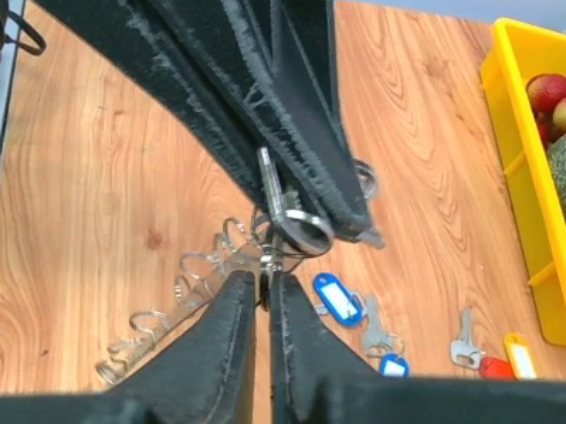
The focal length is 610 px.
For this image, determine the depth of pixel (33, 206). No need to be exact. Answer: Approximately 441 millimeters.
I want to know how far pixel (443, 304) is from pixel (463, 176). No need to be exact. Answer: Somewhere around 152 millimeters.
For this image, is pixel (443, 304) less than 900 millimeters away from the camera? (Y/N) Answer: Y
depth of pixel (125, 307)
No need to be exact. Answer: Roughly 416 millimeters from the viewpoint.
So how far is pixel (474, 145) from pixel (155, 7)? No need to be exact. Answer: Around 555 millimeters, point to point.
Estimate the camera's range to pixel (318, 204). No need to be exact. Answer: Somewhere near 132 millimeters.
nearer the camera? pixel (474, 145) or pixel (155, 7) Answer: Pixel (155, 7) is in front.
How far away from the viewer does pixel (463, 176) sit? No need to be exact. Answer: Around 593 millimeters.
